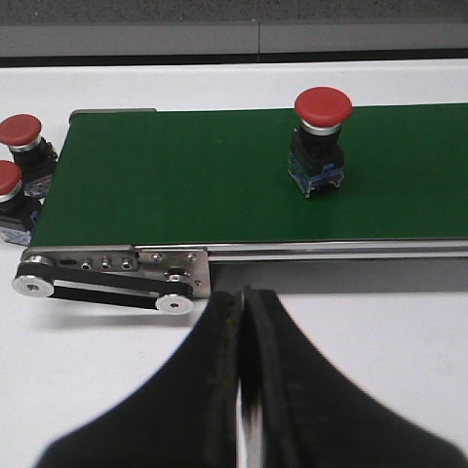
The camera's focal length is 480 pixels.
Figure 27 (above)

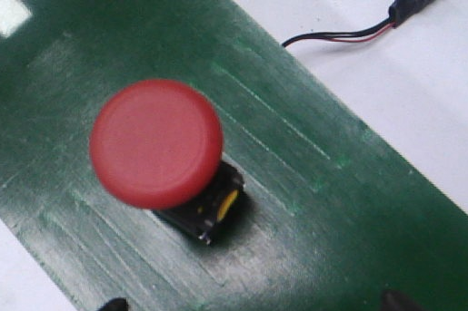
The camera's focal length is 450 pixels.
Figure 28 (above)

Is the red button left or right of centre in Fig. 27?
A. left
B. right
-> B. right
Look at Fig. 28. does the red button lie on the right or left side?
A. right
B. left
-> B. left
